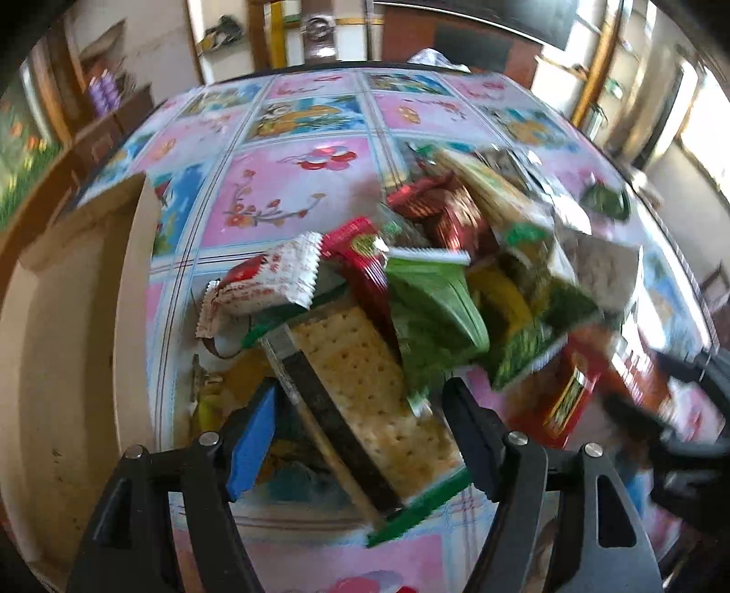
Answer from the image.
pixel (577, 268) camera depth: 13.6 cm
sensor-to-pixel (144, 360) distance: 12.2 cm
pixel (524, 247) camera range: 11.9 cm
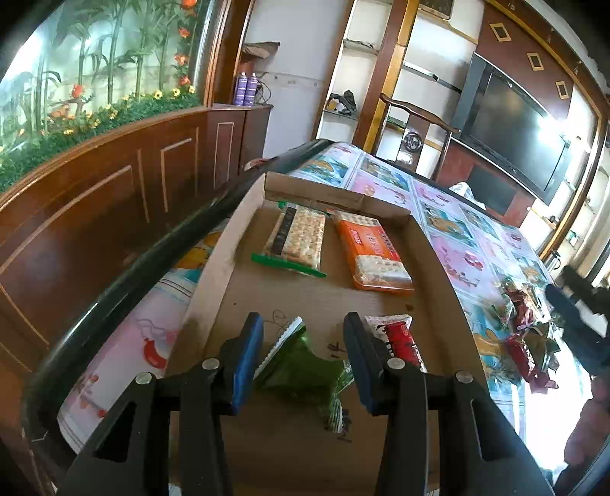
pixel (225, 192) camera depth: 28.7 cm
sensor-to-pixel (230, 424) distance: 10.5 cm
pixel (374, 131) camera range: 135.6 cm
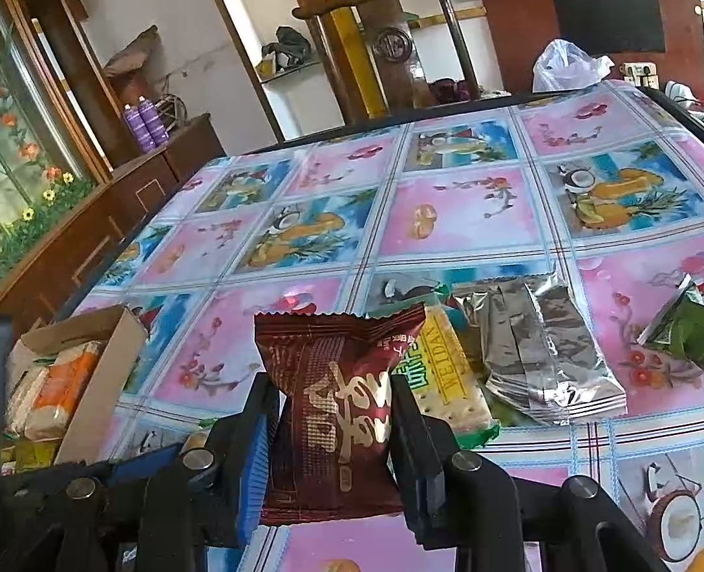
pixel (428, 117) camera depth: 54.0 cm
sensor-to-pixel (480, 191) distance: 34.6 cm
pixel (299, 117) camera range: 153.4 cm
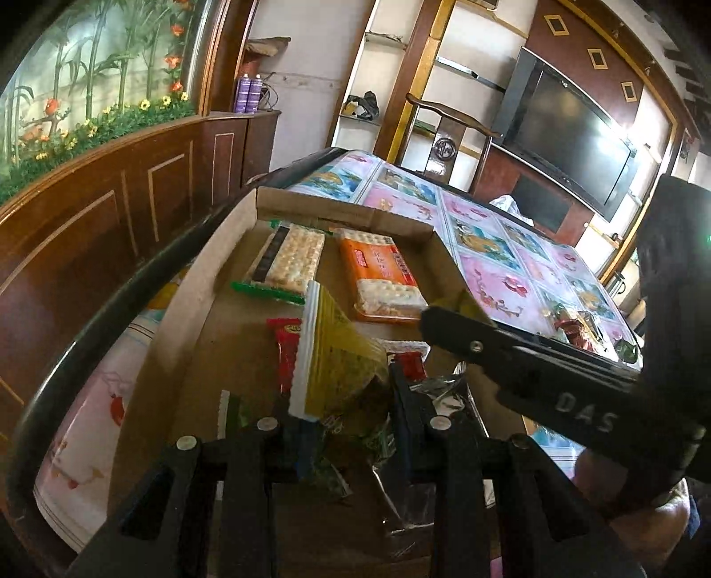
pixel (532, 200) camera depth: 147.8 cm
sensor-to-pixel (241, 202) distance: 22.5 cm
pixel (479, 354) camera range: 10.6 cm
